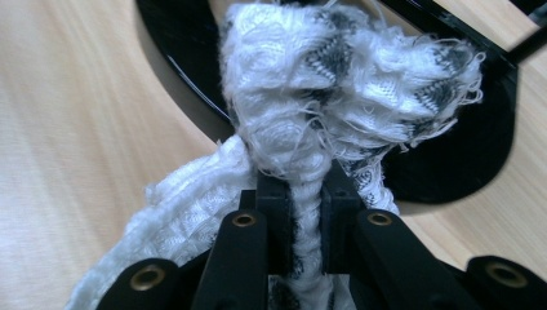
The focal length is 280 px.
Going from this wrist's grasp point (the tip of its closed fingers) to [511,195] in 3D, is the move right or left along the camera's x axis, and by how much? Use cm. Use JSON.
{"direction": "right", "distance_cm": 13.8}

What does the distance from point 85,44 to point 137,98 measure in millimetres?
39

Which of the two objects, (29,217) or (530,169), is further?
(530,169)

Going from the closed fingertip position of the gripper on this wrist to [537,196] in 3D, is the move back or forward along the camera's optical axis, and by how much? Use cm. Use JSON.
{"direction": "forward", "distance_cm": 6.6}

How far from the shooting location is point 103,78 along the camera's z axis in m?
0.126

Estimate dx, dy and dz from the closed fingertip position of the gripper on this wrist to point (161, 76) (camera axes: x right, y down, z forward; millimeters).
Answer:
(-62, -44, 21)

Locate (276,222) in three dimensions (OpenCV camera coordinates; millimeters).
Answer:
(1, 18, 75)

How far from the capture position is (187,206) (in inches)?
3.41

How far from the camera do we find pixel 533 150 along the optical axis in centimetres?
20.3

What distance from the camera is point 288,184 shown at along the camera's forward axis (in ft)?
0.275

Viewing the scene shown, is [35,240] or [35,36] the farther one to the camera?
[35,36]

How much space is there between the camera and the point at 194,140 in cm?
12.4

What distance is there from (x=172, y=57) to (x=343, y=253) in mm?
114

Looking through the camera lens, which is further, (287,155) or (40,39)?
(40,39)

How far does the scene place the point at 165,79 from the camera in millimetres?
132

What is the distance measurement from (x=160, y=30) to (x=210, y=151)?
6.9 cm

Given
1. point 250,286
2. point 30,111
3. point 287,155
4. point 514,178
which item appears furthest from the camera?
point 514,178

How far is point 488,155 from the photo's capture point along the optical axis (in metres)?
0.180

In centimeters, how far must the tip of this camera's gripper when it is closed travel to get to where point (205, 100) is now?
5.2

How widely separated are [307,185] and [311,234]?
0.047 feet

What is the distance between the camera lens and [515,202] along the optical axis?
17.0 centimetres

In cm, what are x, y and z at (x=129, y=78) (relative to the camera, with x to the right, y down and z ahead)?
(-6.7, -3.6, 13.0)

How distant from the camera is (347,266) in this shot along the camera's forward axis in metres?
0.077

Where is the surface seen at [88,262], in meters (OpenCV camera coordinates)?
(-0.060, 0.035, 0.091)

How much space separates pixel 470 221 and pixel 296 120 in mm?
133

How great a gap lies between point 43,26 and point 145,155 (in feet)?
0.268

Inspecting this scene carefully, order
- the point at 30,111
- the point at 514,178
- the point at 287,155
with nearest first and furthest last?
the point at 287,155 < the point at 30,111 < the point at 514,178
